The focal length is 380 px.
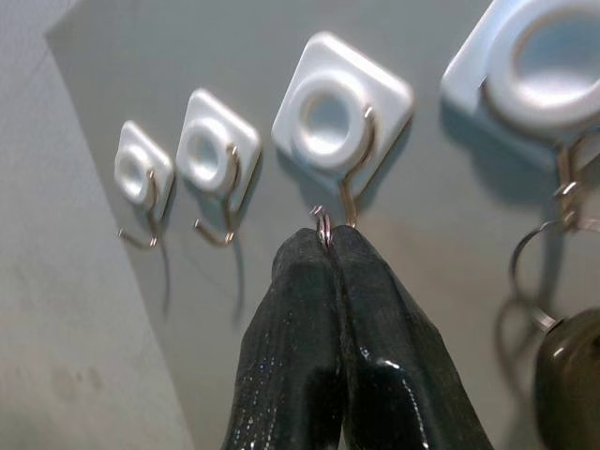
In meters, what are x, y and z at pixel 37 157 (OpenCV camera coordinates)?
(-0.200, -0.049, 0.287)

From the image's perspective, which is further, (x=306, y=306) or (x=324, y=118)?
(x=324, y=118)

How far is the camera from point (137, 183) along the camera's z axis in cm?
20.7

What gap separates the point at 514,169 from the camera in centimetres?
10.3

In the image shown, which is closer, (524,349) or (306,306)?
(306,306)

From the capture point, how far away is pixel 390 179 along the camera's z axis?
128mm

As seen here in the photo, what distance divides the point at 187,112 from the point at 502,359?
0.16 meters

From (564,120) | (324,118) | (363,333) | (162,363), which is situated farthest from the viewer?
(162,363)

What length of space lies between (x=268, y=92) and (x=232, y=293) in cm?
9.8

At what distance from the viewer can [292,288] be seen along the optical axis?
2.70 inches

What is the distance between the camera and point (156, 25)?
0.17 meters

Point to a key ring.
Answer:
(322, 222)

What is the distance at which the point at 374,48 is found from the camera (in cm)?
11.8

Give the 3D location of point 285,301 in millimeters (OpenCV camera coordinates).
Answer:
(-3, 14, 66)

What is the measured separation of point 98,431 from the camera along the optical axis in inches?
16.26

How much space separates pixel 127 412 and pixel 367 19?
0.37m

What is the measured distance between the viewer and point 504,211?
0.354 feet

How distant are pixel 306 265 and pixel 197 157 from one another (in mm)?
118
